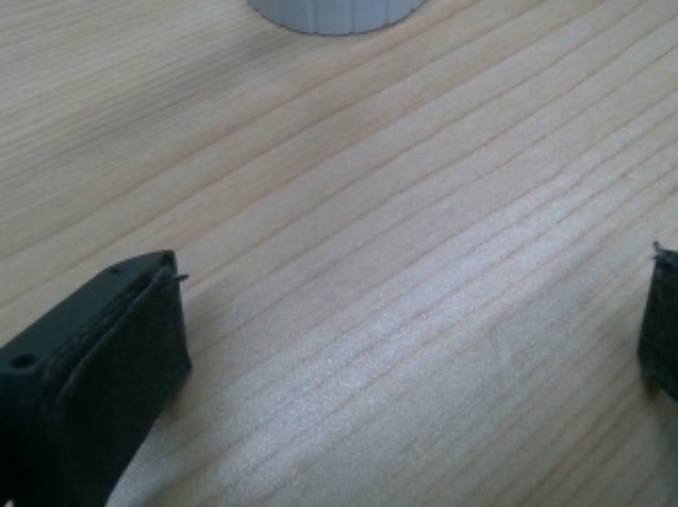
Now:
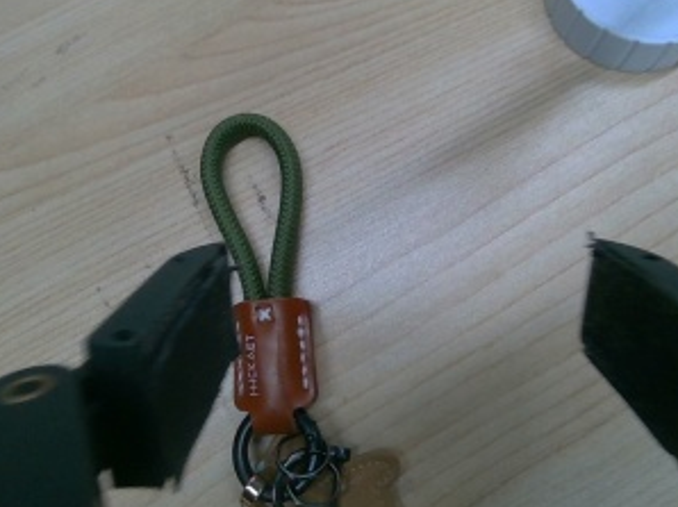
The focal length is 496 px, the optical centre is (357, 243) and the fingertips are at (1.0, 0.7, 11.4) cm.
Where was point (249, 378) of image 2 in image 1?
out of view
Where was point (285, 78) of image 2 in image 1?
out of view
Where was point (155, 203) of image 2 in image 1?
out of view
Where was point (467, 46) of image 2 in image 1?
[145, 23]
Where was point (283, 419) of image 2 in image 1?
out of view
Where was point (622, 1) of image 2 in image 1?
out of view
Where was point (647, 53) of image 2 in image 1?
[334, 4]
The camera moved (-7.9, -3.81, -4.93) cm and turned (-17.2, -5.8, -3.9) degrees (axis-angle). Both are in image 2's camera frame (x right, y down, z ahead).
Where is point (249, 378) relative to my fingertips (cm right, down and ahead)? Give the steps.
Match in image 1: out of view, so can't triangulate
Depth: about 14.5 cm
Right of the camera = (x - centre x) * depth / focal length = (249 - 357) * 14.5 / 496 = -3.2 cm
Down from the camera = (y - centre y) * depth / focal length = (378 - 243) * 14.5 / 496 = 3.9 cm
Offset = (right, down, depth) - fingertips = (-3.2, 3.9, 14.5) - (1.0, 0.7, 11.4) = (-4.2, 3.2, 3.1) cm
Between the fingers? no
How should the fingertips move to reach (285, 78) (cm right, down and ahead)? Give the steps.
Match in image 1: out of view, so can't triangulate
Depth: about 17.2 cm
Right of the camera = (x - centre x) * depth / focal length = (285 - 357) * 17.2 / 496 = -2.5 cm
Down from the camera = (y - centre y) * depth / focal length = (78 - 243) * 17.2 / 496 = -5.7 cm
Offset = (right, down, depth) - fingertips = (-2.5, -5.7, 17.2) - (1.0, 0.7, 11.4) = (-3.5, -6.4, 5.8) cm
Between the fingers? no
